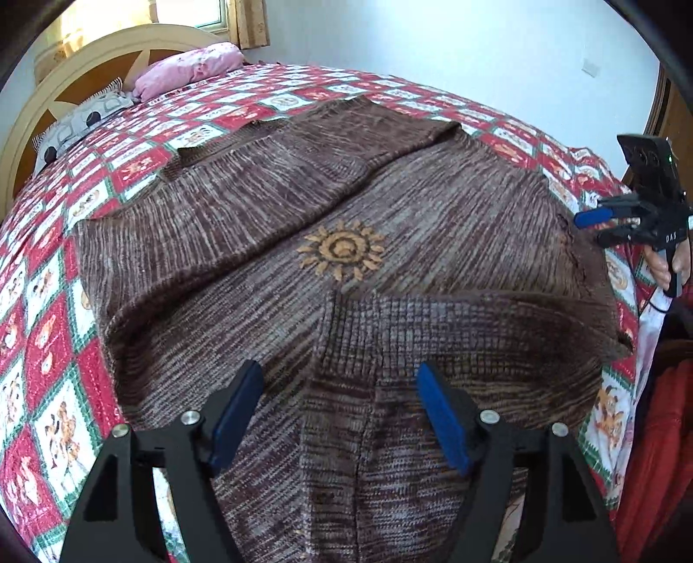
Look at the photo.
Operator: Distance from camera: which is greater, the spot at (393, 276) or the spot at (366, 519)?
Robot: The spot at (393, 276).
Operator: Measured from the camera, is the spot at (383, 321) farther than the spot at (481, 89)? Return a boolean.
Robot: False
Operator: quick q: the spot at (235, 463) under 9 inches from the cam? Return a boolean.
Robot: True
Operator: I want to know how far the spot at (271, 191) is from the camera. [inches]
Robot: ~8 inches.
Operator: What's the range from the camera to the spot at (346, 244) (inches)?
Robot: ~7 inches.
